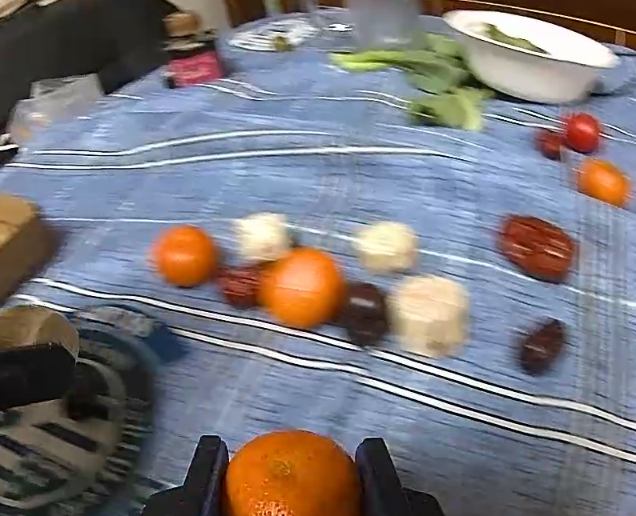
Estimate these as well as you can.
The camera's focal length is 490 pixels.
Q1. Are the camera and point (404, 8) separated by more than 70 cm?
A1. no

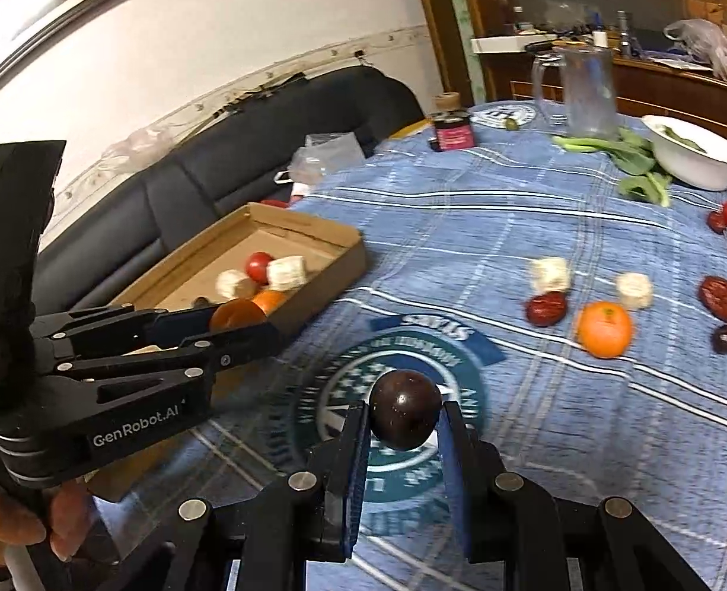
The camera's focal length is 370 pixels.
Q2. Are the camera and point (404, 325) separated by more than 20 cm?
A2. yes

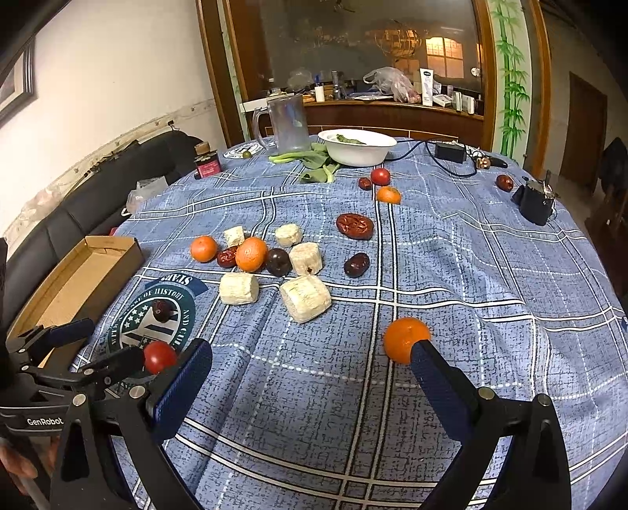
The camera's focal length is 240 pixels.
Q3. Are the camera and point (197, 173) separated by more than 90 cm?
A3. no

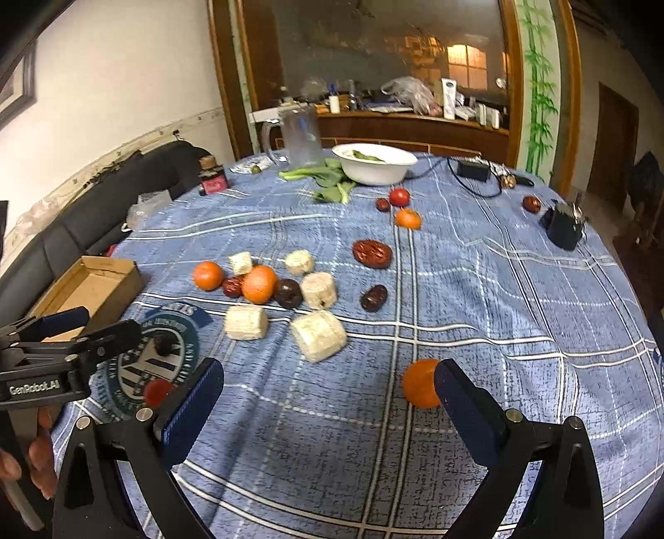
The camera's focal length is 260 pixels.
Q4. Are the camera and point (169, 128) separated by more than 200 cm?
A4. no

